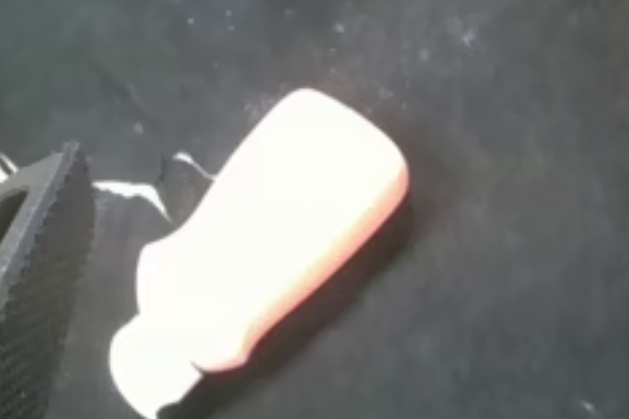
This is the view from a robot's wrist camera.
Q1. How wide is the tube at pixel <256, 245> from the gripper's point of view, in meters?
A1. 0.046 m

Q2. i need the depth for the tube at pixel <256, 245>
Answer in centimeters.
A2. 27.7 cm

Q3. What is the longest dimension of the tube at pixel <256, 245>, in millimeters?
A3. 116 mm

